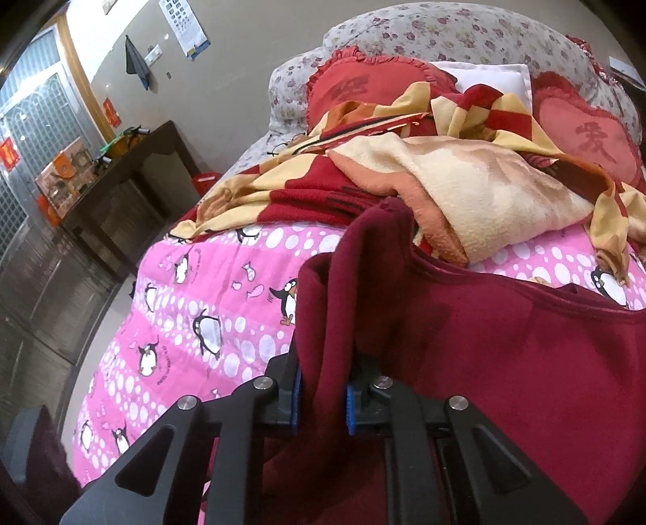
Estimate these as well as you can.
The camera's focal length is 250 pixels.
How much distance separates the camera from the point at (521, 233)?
147 millimeters

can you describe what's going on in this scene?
a black two-jawed gripper is at a piece of maroon fabric over a bed with a pink penguin-patterned sheet. a folded striped blanket and some pillows are piled on the bed. off to the left there's a dark table near a door, and a calendar hangs on the grey wall.

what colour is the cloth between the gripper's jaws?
it's a dark red, maroon colour.

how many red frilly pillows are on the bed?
two of them

